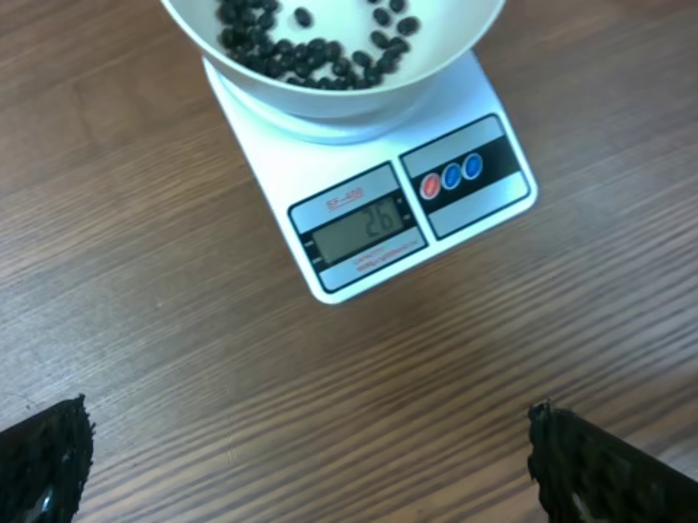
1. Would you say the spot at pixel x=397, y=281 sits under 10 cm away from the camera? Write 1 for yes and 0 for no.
0
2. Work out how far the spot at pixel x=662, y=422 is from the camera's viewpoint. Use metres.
0.308
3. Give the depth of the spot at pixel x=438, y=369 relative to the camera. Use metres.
0.292
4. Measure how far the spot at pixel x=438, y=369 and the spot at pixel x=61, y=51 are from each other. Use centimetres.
30.5
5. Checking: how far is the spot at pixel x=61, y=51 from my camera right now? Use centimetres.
28.1
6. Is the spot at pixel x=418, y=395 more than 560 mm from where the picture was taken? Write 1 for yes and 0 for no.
0
